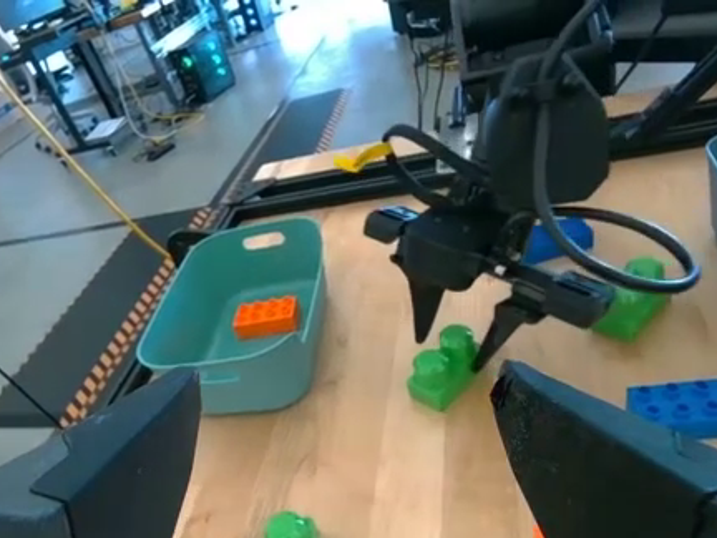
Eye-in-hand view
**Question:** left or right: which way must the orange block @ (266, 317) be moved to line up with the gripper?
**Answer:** right

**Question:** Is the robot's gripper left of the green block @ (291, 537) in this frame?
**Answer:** no

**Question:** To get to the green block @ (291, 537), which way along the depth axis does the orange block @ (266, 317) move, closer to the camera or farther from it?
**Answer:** closer

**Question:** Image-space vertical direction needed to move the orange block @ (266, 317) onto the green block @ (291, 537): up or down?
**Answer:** down

